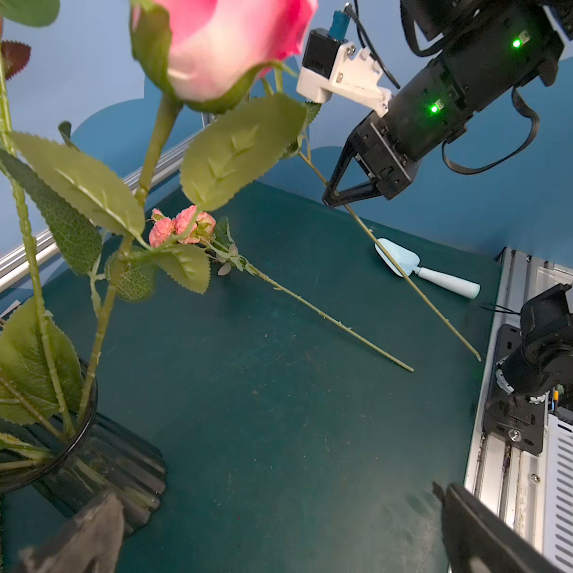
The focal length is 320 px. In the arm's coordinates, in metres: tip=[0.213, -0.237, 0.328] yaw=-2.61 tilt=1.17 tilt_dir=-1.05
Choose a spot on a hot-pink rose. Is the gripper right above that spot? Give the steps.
Hot-pink rose: at (224, 44)
Going straight down, the gripper lands at: (272, 569)
Error right in the picture ≈ -0.017 m
Error up in the picture ≈ 0.082 m
Picture right, in the arm's axes = (cos(yaw), sin(yaw)) = (cos(-2.61), sin(-2.61)) = (-0.862, -0.507)
Picture up, in the arm's axes = (-sin(yaw), cos(yaw)) = (0.507, -0.862)
Move = error right * picture right + error up * picture up = -0.017 * (-0.862, -0.507) + 0.082 * (0.507, -0.862) = (0.056, -0.062) m
Goal = tip + move = (0.213, -0.237) + (0.056, -0.062) = (0.269, -0.299) m
Length of the move = sqrt(0.056^2 + (-0.062)^2) = 0.084 m
Lined up (within 0.02 m)? 0.084 >= 0.02, so no
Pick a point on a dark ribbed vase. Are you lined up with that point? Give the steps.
Dark ribbed vase: at (105, 461)
Going straight down, the gripper lands at: (272, 569)
Error right in the picture ≈ -0.145 m
Error up in the picture ≈ 0.062 m
Picture right, in the arm's axes = (cos(yaw), sin(yaw)) = (cos(-2.61), sin(-2.61)) = (-0.862, -0.507)
Picture up, in the arm's axes = (-sin(yaw), cos(yaw)) = (0.507, -0.862)
Move = error right * picture right + error up * picture up = -0.145 * (-0.862, -0.507) + 0.062 * (0.507, -0.862) = (0.156, 0.020) m
Goal = tip + move = (0.213, -0.237) + (0.156, 0.020) = (0.369, -0.217) m
Length of the move = sqrt(0.156^2 + 0.020^2) = 0.157 m
Lined up (within 0.02 m)? 0.157 >= 0.02, so no
